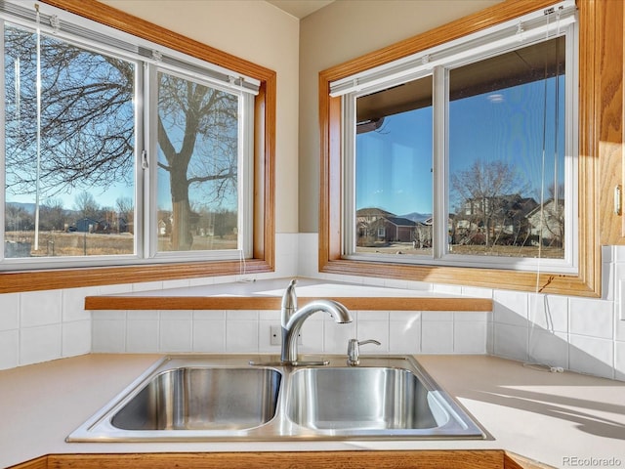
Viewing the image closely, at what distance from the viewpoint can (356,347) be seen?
149cm

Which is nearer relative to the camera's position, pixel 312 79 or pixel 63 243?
pixel 63 243

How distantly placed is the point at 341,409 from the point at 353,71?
167 cm

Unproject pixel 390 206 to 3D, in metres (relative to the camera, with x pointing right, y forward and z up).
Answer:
(0.41, 2.20, 0.15)

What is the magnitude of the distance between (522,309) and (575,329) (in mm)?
176

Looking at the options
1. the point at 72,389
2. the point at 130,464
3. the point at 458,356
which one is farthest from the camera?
the point at 458,356

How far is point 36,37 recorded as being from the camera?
60.6 inches

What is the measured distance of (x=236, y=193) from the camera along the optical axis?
91.4 inches

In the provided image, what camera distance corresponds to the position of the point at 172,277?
6.22ft

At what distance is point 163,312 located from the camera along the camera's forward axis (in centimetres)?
160

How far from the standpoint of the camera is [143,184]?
1886 mm

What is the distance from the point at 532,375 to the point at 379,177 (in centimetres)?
123

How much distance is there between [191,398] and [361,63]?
5.77ft

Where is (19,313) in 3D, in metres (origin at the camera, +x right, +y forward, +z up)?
(-1.01, 1.42, -0.27)

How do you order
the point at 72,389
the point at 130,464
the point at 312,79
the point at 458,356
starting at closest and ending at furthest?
the point at 130,464, the point at 72,389, the point at 458,356, the point at 312,79

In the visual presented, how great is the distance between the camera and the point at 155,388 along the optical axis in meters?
1.33

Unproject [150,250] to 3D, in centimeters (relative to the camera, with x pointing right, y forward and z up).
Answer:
(-75, 191, -7)

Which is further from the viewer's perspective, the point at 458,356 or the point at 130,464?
the point at 458,356

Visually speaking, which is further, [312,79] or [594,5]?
[312,79]

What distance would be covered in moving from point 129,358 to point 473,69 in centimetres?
187

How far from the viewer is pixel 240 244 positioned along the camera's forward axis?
2326mm

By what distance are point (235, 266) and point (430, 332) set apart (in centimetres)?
106

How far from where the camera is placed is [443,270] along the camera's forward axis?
180 cm
